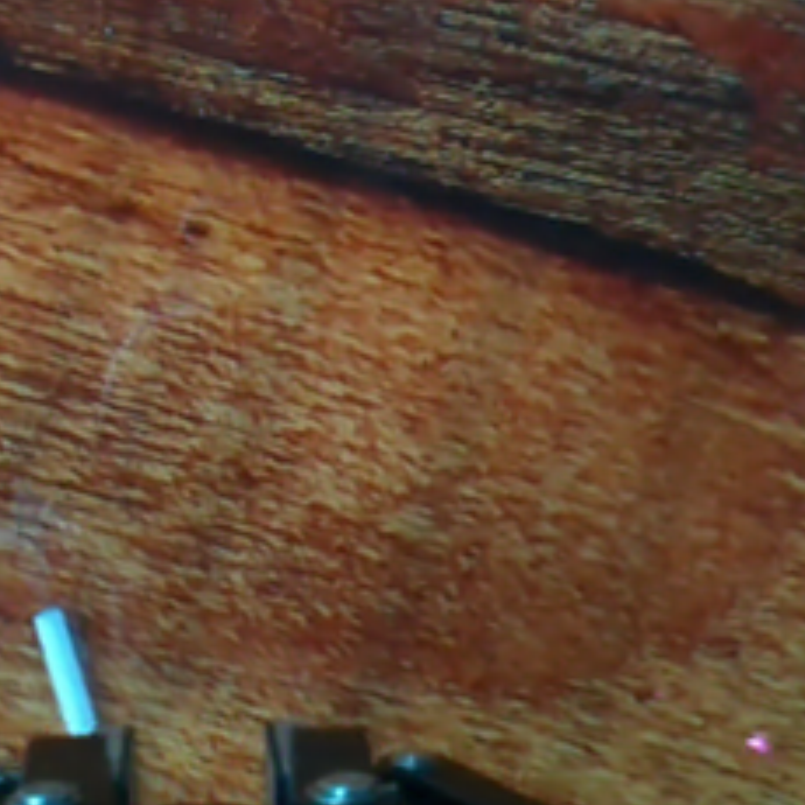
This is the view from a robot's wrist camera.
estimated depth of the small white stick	306 millimeters.
